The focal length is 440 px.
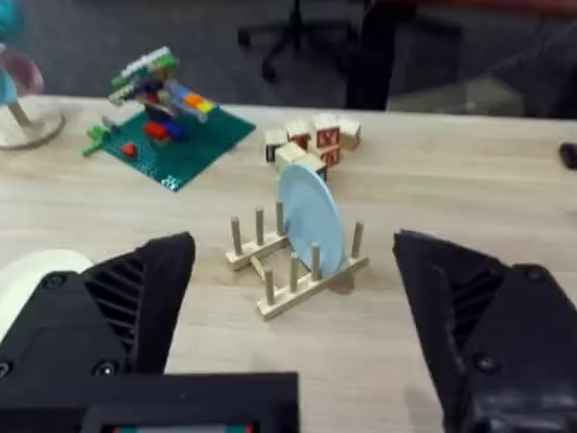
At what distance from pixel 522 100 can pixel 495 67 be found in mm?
336

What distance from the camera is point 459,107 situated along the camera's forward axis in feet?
6.52

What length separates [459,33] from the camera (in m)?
2.52

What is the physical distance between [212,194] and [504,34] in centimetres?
259.1

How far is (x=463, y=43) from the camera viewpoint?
243.6 centimetres

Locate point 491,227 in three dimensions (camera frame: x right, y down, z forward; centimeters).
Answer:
(23.2, 1.3, 50.2)

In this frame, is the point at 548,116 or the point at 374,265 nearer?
the point at 374,265

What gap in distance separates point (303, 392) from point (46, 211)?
369mm

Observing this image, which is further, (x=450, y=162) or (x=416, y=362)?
(x=450, y=162)

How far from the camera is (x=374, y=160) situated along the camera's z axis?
1.900 feet

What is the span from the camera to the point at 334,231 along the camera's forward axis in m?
0.39

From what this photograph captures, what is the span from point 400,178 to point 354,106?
1.07 metres

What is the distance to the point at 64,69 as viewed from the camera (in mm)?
2370

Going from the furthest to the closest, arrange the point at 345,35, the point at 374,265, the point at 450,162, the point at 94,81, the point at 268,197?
the point at 345,35 → the point at 94,81 → the point at 450,162 → the point at 268,197 → the point at 374,265

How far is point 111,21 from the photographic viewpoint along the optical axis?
2.74 m

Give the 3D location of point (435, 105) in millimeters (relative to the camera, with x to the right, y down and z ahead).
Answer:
(675, -512, 2007)

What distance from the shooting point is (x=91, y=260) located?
18.78 inches

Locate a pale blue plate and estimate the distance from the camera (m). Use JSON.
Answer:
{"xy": [310, 217], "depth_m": 0.424}
